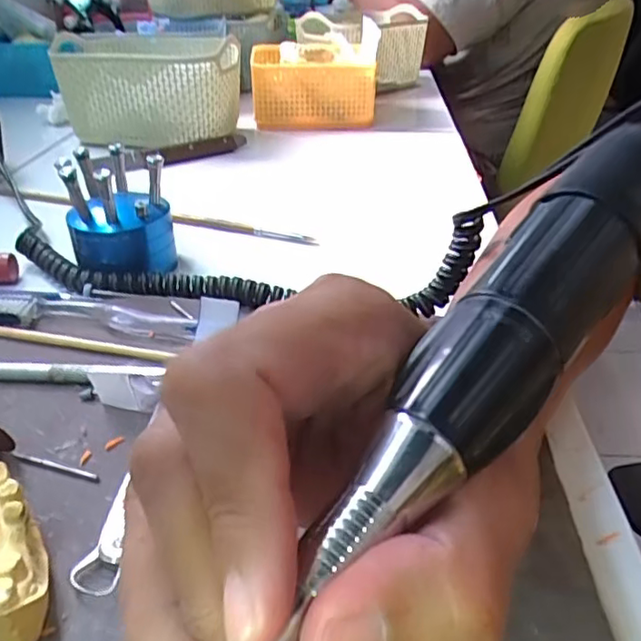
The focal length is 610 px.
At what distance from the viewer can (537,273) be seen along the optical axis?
13.0cm

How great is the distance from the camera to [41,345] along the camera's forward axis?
0.303m

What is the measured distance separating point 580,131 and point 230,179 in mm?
771

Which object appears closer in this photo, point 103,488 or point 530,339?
point 530,339

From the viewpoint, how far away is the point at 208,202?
0.595 m

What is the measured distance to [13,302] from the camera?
31.9 centimetres

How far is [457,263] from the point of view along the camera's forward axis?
0.300 metres

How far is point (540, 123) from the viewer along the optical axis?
98.5 centimetres

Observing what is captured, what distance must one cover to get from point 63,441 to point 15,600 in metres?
0.086

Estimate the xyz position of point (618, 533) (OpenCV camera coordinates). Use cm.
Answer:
(10.2, 7.3, 21.0)

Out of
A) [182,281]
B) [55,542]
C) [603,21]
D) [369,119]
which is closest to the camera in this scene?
[55,542]

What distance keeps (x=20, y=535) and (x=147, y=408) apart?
81 mm

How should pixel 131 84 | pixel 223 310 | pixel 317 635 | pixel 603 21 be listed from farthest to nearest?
1. pixel 603 21
2. pixel 131 84
3. pixel 223 310
4. pixel 317 635

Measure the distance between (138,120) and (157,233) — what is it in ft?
0.839

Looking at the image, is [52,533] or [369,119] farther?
[369,119]

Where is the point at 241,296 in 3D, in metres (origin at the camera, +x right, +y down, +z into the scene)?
(-0.042, -0.013, 0.329)

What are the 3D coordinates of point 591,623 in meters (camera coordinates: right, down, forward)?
(0.079, 0.089, 0.180)

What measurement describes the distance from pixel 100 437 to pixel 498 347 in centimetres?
18.1

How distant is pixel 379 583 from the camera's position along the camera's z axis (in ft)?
0.326

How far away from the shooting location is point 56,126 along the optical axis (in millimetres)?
664

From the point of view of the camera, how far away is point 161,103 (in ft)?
1.810

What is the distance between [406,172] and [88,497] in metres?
0.568

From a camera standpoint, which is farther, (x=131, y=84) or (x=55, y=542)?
(x=131, y=84)
